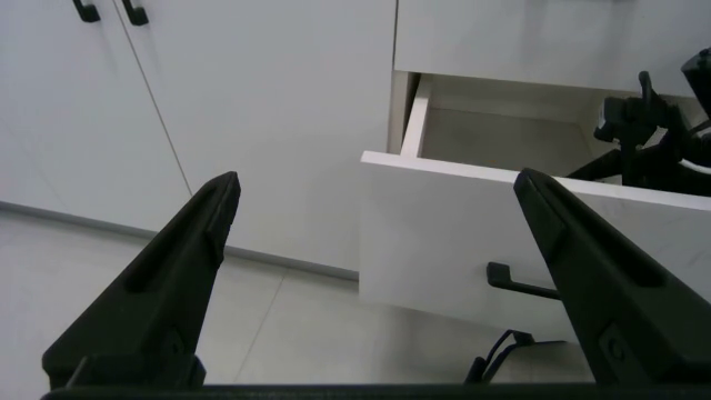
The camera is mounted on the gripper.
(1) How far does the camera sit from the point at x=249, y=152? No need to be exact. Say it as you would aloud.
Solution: Sixty centimetres.
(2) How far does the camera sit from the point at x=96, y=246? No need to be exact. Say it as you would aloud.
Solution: Ninety centimetres.
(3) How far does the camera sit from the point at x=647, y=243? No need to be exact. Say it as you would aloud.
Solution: Thirty-one centimetres.
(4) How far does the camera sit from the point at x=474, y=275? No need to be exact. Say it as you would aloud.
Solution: Thirty-eight centimetres.
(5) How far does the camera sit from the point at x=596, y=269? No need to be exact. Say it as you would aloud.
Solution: Nine centimetres.
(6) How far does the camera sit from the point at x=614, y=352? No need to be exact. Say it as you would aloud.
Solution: Eight centimetres.
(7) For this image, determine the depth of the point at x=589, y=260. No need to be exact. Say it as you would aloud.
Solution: Nine centimetres.
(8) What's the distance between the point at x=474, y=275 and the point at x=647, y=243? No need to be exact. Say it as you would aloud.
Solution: Fifteen centimetres.
